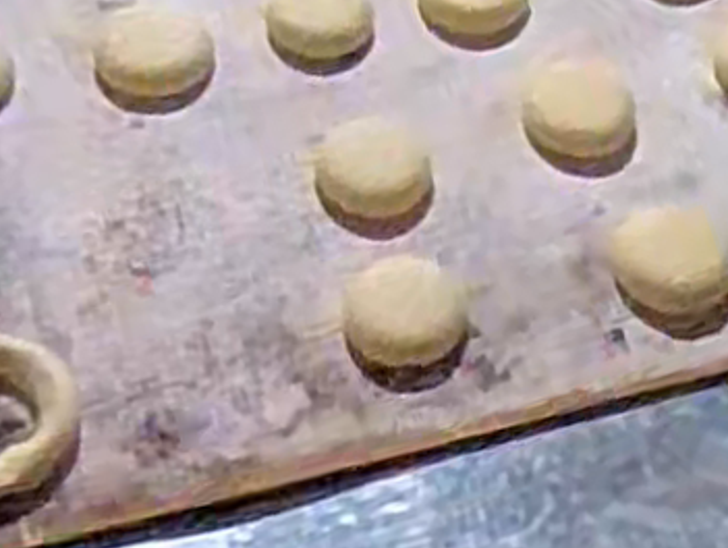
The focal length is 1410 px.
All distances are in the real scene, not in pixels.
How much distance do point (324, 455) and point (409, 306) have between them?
0.078m

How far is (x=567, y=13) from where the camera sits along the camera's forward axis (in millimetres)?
742

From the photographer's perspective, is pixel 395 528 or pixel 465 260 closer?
pixel 395 528

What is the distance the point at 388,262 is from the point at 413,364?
0.051m

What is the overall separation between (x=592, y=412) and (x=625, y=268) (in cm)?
7.5

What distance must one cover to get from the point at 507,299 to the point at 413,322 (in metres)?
0.045

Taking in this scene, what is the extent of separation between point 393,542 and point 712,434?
149 mm

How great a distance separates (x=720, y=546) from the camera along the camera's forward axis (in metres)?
0.587

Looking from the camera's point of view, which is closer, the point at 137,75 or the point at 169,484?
the point at 169,484

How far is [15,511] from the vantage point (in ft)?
1.915

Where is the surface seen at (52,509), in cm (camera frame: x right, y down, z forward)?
(-12.4, 9.4, 58.4)

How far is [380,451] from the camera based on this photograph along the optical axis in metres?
0.606

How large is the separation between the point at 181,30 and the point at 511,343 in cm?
23.2

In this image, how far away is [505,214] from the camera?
26.25 inches

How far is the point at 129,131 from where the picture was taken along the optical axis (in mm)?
691

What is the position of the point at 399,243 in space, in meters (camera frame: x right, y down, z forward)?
(0.016, -0.014, 0.656)

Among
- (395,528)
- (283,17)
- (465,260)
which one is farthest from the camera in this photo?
(283,17)

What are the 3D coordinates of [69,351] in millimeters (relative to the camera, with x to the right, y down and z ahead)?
(-127, 33, 623)

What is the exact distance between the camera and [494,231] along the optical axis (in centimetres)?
65.9

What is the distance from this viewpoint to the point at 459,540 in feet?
1.927

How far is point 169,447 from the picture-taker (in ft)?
1.971

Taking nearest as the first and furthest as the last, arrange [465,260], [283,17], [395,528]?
1. [395,528]
2. [465,260]
3. [283,17]

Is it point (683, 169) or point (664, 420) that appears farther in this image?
point (683, 169)
